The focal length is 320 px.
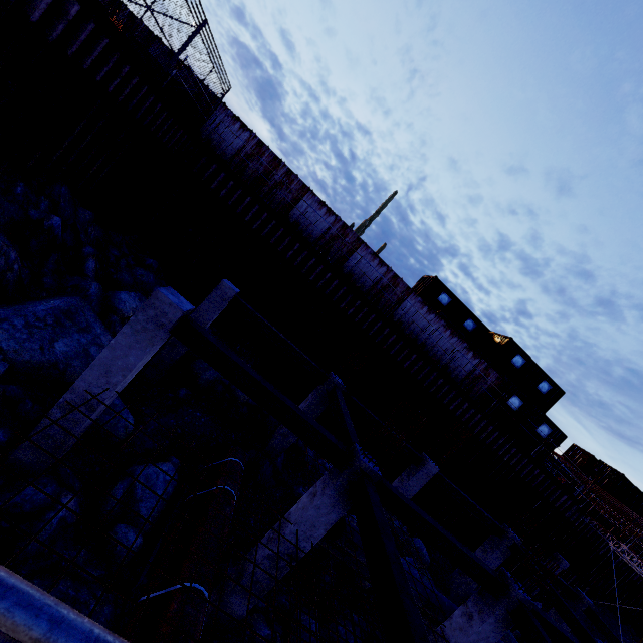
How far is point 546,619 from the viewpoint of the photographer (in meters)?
7.57

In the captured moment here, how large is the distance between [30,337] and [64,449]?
10.3 ft

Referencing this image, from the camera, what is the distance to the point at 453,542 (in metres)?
7.07

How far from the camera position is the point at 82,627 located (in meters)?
0.59

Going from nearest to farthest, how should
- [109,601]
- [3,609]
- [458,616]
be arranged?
[3,609] → [109,601] → [458,616]

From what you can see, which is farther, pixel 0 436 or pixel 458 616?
pixel 458 616

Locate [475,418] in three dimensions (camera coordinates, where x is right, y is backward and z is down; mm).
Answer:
(8237, -17172, 5178)

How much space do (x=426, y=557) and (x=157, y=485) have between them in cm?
1192

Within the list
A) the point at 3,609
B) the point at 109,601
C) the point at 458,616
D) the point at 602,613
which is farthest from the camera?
the point at 602,613

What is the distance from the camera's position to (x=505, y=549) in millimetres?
13039

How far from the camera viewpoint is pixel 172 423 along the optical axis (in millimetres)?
10242

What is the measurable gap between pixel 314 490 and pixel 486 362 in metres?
16.1

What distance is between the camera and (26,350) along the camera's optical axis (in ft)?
24.3

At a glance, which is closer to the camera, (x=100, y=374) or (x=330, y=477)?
(x=100, y=374)

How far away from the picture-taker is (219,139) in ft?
53.7

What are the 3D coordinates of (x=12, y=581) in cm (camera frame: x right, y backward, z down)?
(-55, -57, 46)

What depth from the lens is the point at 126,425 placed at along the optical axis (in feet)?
27.7

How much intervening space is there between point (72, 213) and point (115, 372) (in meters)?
7.17

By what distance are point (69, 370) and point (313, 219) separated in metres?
12.8

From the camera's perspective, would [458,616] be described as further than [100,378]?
Yes

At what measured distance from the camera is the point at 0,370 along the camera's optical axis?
6547mm

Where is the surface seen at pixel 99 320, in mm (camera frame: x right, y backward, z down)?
(-6530, -9477, -15)

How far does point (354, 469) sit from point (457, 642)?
5.21 m
